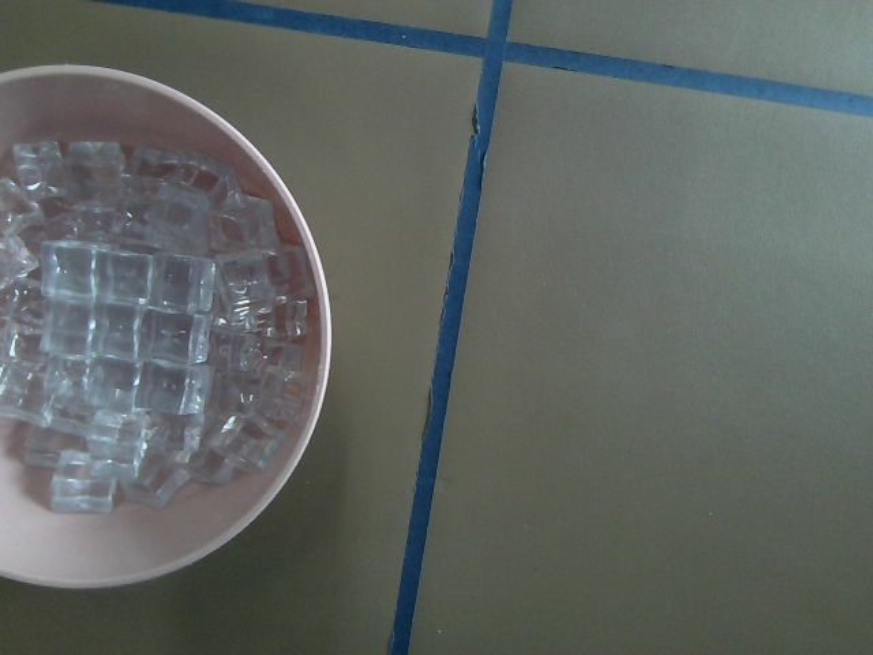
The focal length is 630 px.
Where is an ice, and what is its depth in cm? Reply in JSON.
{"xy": [79, 490], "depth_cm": 28.9}
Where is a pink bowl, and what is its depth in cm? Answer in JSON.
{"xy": [62, 103], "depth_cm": 25.8}
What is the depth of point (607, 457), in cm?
33.6
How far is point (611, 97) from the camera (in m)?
0.325
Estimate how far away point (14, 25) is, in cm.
33.1
